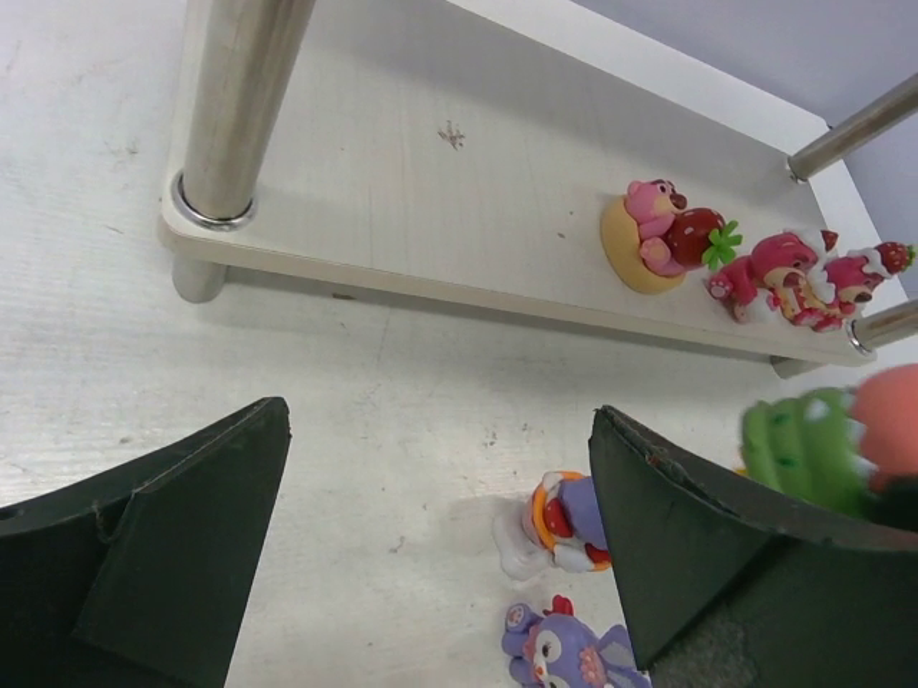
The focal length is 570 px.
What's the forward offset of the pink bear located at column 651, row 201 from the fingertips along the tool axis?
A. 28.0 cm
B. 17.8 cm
B
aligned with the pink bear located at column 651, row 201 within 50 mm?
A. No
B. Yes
A
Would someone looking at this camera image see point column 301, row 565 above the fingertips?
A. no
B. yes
A
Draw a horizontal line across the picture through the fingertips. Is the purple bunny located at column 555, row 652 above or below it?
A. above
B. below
B
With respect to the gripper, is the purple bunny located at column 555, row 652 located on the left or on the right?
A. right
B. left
A
